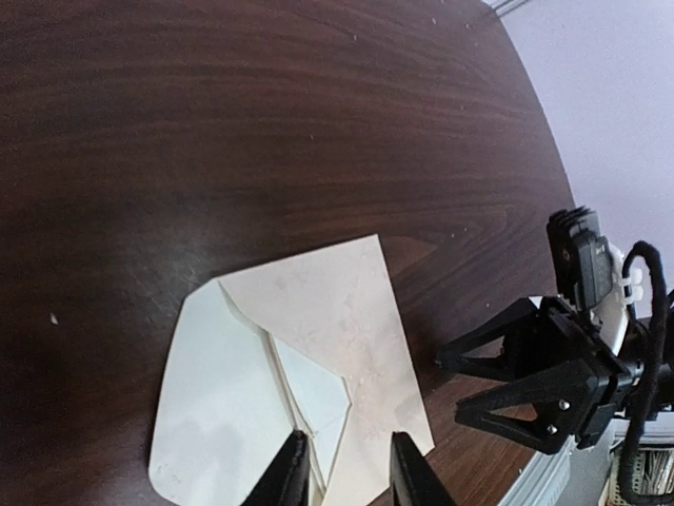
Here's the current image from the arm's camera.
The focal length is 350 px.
Need depth of the surface at x=293, y=138 from the camera.
1) 20.8 cm
2) 9.9 cm
Answer: 1
Report the depth value at the surface at x=586, y=257.
1) 33.4 cm
2) 15.5 cm
Answer: 2
Estimate the distance that separates the surface at x=145, y=280 and the surface at x=185, y=134.
1) 64.0 cm
2) 8.0 cm
3) 32.0 cm
4) 16.0 cm
Answer: 2
If I'm looking through this camera, how far away is the surface at x=145, y=280?
1) 24.1 cm
2) 14.5 cm
Answer: 2
Quick one: the surface at x=120, y=287 or the surface at x=185, y=134, which is farther out from the camera?
1) the surface at x=120, y=287
2) the surface at x=185, y=134
Answer: 2
Find the depth of the surface at x=570, y=264.
1) 43.7 cm
2) 17.1 cm
3) 27.3 cm
4) 69.8 cm
Answer: 2
Where along the depth axis is the surface at x=323, y=220, counting from the camera?
1) 15.0 cm
2) 21.2 cm
Answer: 2
What is the true 3D distance from the surface at x=586, y=257 to the surface at x=570, y=264? [cm]
Answer: 1.6 cm.
